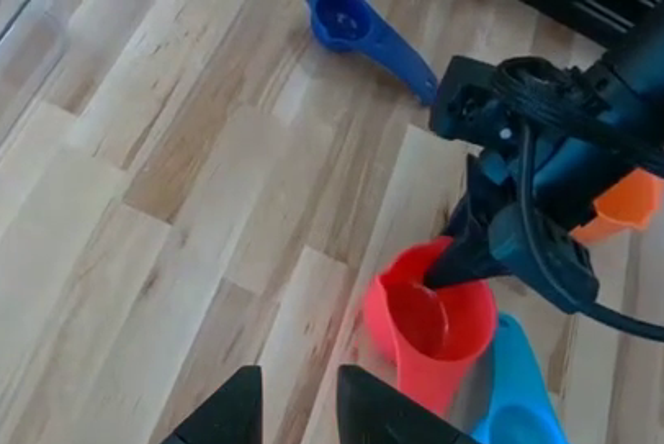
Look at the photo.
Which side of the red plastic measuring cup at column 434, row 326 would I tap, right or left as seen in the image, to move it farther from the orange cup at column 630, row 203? Right
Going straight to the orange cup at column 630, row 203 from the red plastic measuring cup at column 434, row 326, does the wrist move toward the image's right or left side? Right
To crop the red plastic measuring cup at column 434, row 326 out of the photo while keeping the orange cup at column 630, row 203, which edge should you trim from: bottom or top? Bottom
